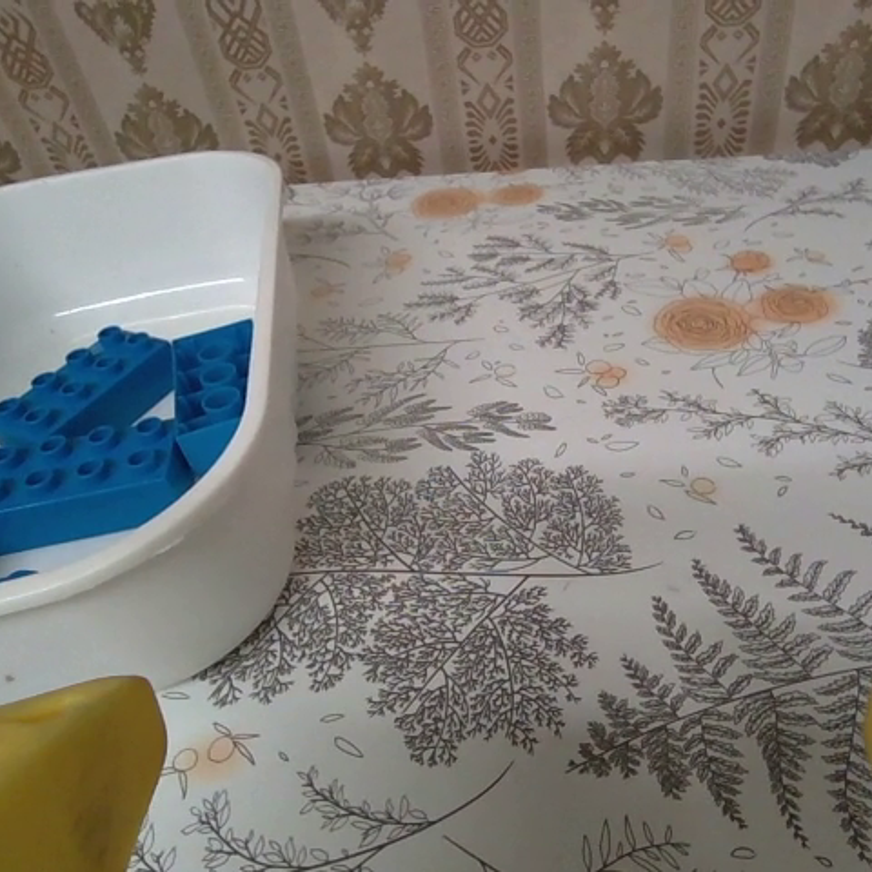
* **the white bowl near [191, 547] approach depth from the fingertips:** 0.063 m
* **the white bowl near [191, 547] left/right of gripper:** Left
